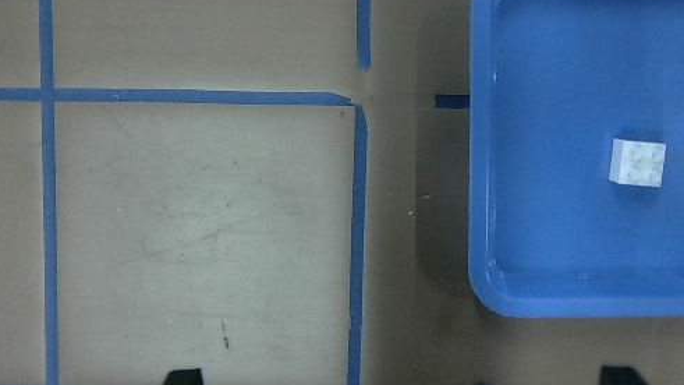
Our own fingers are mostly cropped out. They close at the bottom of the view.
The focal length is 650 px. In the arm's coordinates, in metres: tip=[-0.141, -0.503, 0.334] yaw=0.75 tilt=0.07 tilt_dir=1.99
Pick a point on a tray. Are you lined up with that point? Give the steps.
Tray: at (559, 267)
Going straight down, the gripper lands at: (364, 194)
Offset right in the image ≈ 0.151 m
Offset up in the image ≈ -0.060 m
Image right, in the arm's axes = (cos(yaw), sin(yaw)) = (cos(0.75), sin(0.75)) = (0.732, 0.682)
Image up, in the arm's axes = (-sin(yaw), cos(yaw)) = (-0.682, 0.732)
Move = offset right · image right + offset up · image up = 0.151 · (0.732, 0.682) + (-0.060) · (-0.682, 0.732) = (0.151, 0.059) m
Goal = tip + move = (-0.141, -0.503) + (0.151, 0.059) = (0.010, -0.444) m
Length of the move = √(0.151² + 0.059²) = 0.162 m
Lined up (within 0.02 m)? 0.162 ≥ 0.02, so no
